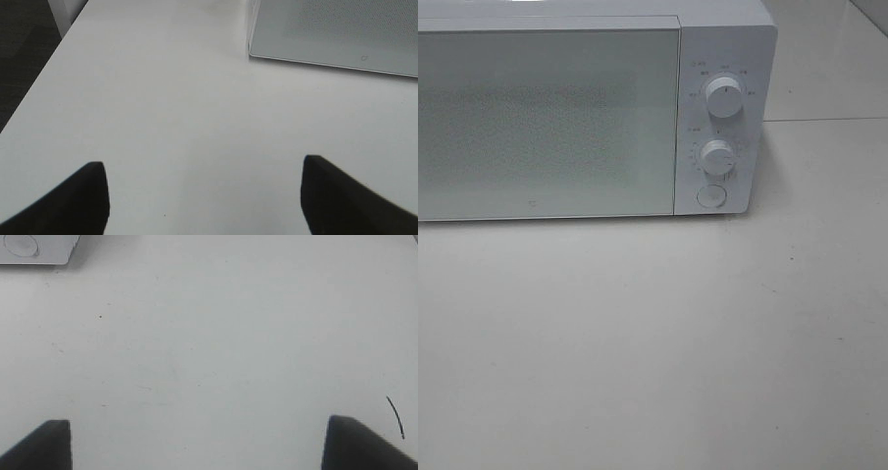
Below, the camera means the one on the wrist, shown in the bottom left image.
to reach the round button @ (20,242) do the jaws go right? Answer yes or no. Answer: no
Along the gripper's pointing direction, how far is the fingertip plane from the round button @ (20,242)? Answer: 15.6in from the fingertips.
